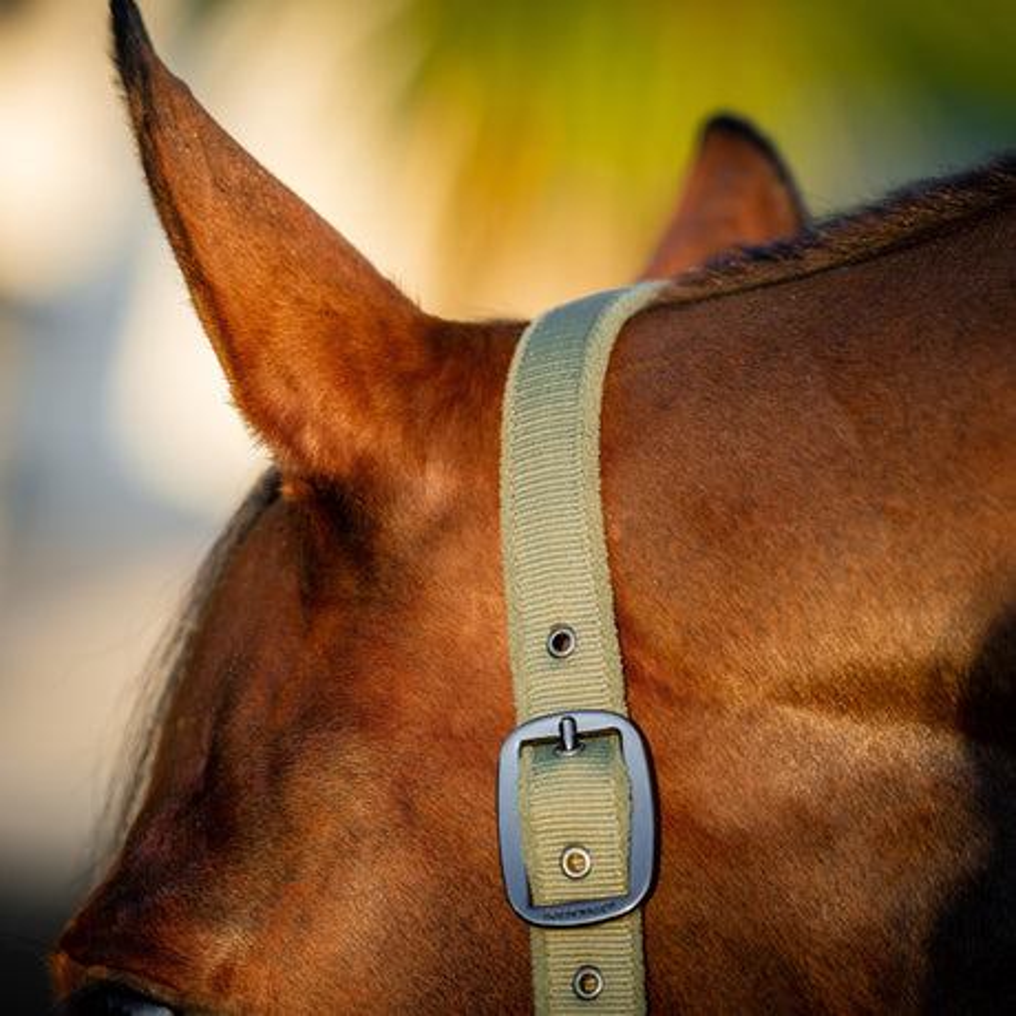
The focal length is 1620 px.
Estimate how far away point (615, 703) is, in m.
0.43
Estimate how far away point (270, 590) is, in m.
0.48
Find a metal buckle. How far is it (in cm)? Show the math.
Pixel: (639, 818)
Endpoints: (575, 926), (577, 710)
Apparent span = sqrt((577 - 575)**2 + (926 - 710)**2) = 216 px
True span ~ 5.8 cm
Distance from the camera = focal length * true span / apparent span = 1620 * 5.8 / 216 = 43.5 cm
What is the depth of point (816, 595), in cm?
42.3
